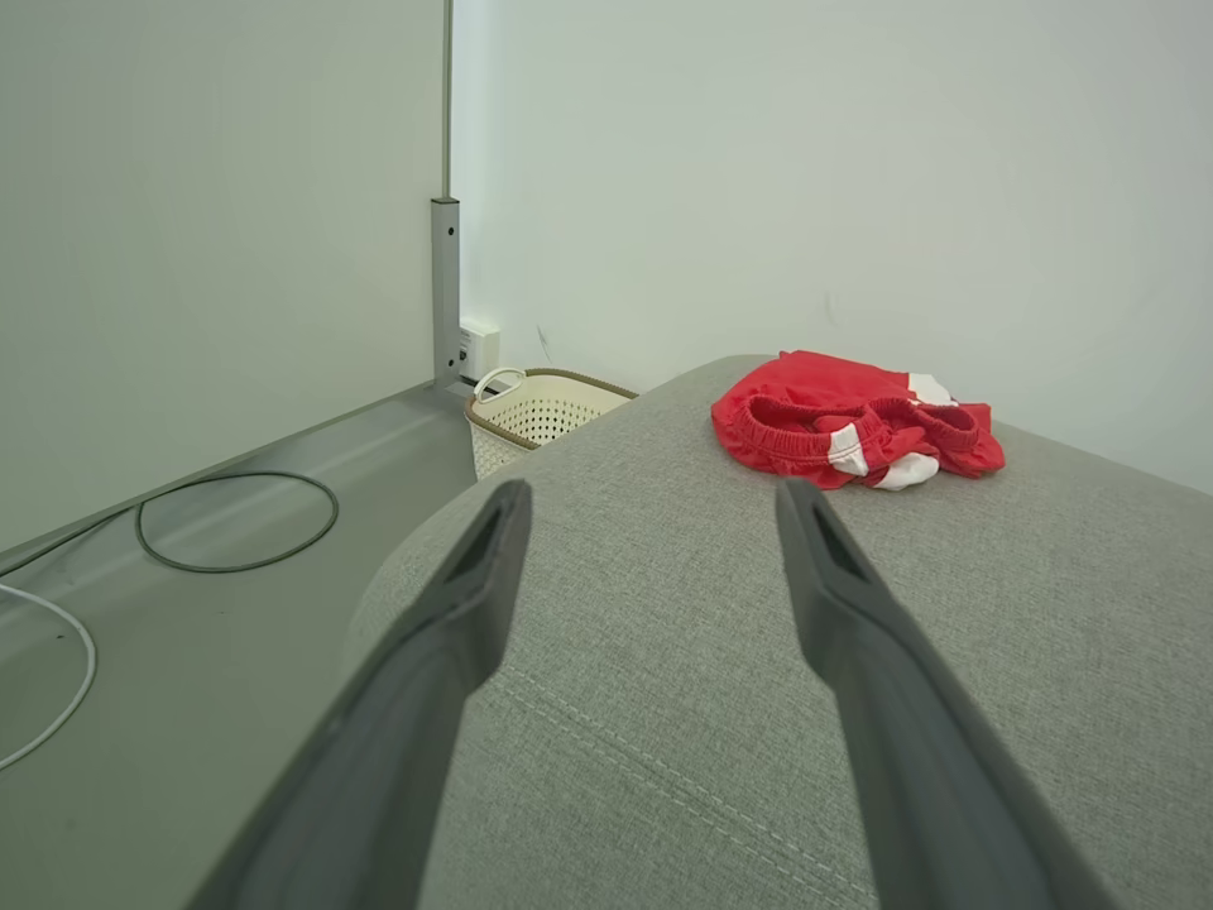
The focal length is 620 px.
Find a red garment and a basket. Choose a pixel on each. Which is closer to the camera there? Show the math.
Red garment: pixel (833, 427), depth ~ 38.9 cm
Basket: pixel (559, 400), depth ~ 96.0 cm
Depths: 38.9 < 96.0
Closer: red garment
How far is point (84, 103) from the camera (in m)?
0.53
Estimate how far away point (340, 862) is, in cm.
5.3
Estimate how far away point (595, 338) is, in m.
0.93
